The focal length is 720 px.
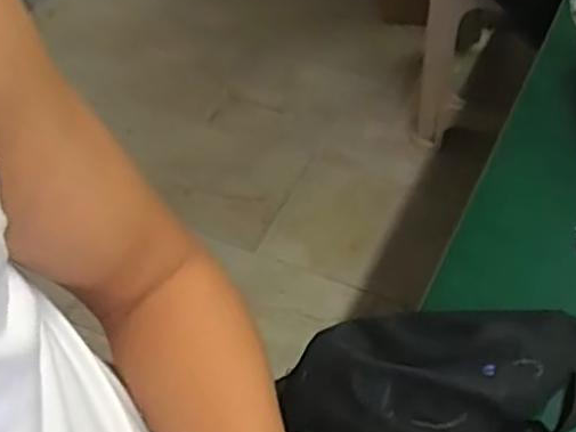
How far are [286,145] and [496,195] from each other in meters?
1.090

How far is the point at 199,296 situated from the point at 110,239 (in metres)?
0.067

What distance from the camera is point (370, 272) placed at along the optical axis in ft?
5.156

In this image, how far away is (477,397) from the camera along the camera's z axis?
555 mm

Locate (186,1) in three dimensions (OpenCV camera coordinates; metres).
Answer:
(-0.245, -0.554, 2.114)

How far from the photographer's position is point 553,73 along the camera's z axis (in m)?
0.820

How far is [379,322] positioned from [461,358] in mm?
103

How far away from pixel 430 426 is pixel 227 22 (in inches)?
65.26

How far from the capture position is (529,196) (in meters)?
0.754

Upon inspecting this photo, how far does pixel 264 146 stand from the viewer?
1.832 m

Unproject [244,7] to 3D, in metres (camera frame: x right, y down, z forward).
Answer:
(-0.094, -0.542, 2.082)

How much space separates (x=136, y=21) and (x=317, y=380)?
1647 mm

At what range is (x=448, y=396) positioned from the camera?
57.3cm

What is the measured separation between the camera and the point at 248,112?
6.225ft

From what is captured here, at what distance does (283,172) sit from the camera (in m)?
1.778

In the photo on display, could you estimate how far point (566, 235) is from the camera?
711 millimetres

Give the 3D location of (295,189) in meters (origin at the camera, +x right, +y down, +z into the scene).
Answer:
(0.028, -0.056, 1.740)
